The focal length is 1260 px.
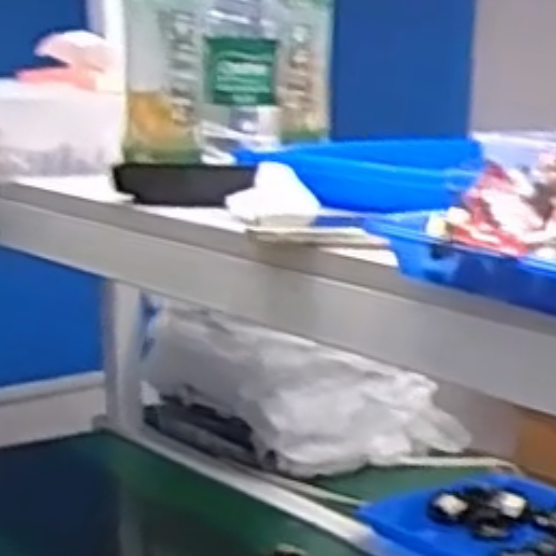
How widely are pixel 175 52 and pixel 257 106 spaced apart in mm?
92

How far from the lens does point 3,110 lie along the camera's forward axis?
3.263 feet

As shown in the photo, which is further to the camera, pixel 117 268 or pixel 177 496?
pixel 177 496

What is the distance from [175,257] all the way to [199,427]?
48.6cm

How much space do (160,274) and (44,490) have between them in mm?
564

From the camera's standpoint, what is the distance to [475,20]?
108.78 inches

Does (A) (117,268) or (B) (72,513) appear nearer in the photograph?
(A) (117,268)

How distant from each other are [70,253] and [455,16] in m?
1.723

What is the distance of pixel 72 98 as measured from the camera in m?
1.026

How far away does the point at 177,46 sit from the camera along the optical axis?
3.052 ft

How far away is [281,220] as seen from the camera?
2.663ft

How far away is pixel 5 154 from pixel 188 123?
0.540 feet

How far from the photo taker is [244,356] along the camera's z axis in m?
1.473

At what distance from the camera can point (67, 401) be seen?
2.311m

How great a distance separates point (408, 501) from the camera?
1375mm

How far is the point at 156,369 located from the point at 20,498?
0.248 metres

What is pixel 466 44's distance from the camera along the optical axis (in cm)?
274.8

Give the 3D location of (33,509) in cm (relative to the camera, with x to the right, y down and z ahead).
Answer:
(-32.7, 30.9, 167.9)

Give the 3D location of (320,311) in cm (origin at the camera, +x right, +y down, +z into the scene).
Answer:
(2.6, 2.0, 76.8)

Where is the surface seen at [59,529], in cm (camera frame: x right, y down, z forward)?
(-29.8, 34.1, 170.6)

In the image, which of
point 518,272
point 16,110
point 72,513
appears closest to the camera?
point 518,272

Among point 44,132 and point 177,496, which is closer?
point 44,132

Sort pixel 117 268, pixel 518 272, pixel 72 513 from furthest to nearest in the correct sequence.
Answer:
1. pixel 72 513
2. pixel 117 268
3. pixel 518 272
